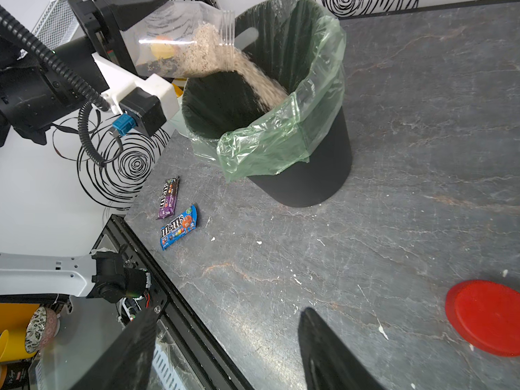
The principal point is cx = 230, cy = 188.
Provide the 3D position vector of the red lid in the camera's frame, axes x right, y down, z forward, in centimetres.
(28.3, 12.9, 24.4)
Determine the vector, in centimetres, from the camera's origin to the jar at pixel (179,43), with components along x right, y down, z forward.
(-5.3, -15.1, 26.1)
